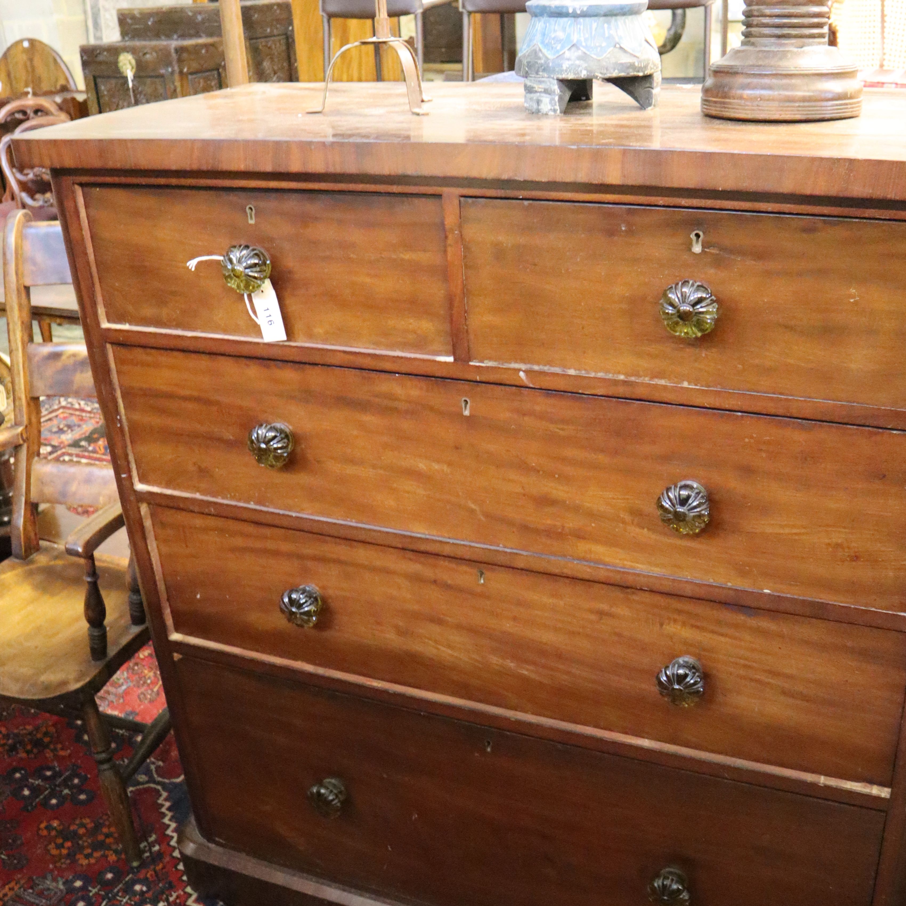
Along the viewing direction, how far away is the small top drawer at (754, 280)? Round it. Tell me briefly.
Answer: Close to 1.6 m.
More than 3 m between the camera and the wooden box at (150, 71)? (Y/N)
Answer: Y
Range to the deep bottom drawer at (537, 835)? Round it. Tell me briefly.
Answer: Approximately 2.0 m.
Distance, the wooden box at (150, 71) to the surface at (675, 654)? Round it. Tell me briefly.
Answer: My estimate is 3.5 m.
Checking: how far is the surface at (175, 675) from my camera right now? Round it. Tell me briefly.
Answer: It's about 2.1 m away.
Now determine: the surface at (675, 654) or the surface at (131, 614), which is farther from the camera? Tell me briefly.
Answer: That would be the surface at (131, 614).
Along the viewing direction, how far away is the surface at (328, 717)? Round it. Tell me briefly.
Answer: Roughly 2.1 m from the viewpoint.
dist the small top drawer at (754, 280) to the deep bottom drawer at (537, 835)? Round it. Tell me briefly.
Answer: That's roughly 0.8 m.
